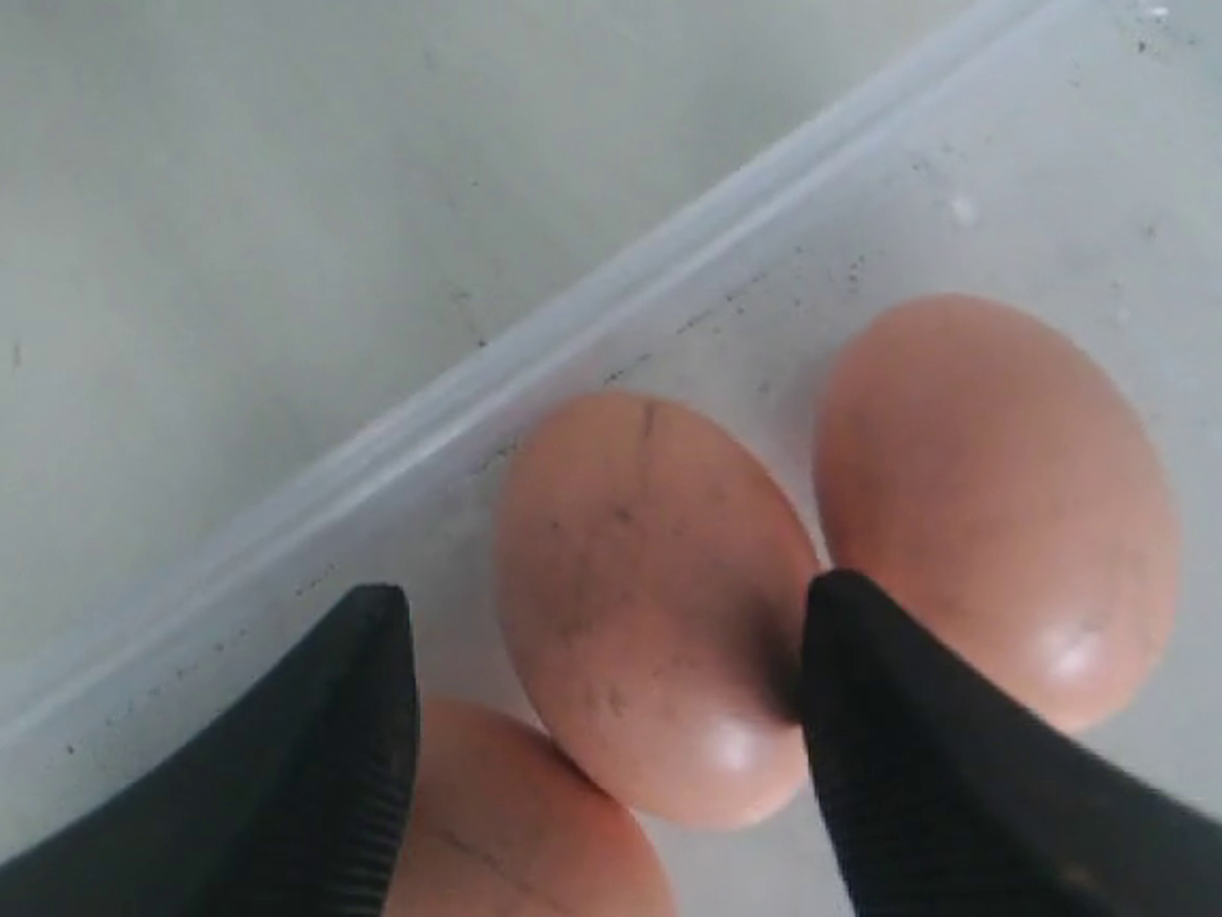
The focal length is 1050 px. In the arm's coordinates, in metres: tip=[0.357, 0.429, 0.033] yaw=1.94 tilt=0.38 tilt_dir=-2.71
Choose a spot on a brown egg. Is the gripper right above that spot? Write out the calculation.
Brown egg: pixel (990, 480)
Spot straight below the gripper: (604, 650)
Gap right in the picture ≈ 0.047 m
Gap up in the picture ≈ 0.020 m
Picture right, in the arm's axes = (cos(yaw), sin(yaw)) = (cos(1.94), sin(1.94)) = (-0.361, 0.933)
Picture up, in the arm's axes = (-sin(yaw), cos(yaw)) = (-0.933, -0.361)
Move = gap right × picture right + gap up × picture up = 0.047 × (-0.361, 0.933) + 0.020 × (-0.933, -0.361) = (-0.036, 0.037) m
Goal = tip + move = (0.357, 0.429) + (-0.036, 0.037) = (0.321, 0.466) m
Distance to move = √((-0.036)² + 0.037²) = 0.052 m
Lined up (within 0.02 m)? 0.052 ≥ 0.02, so no
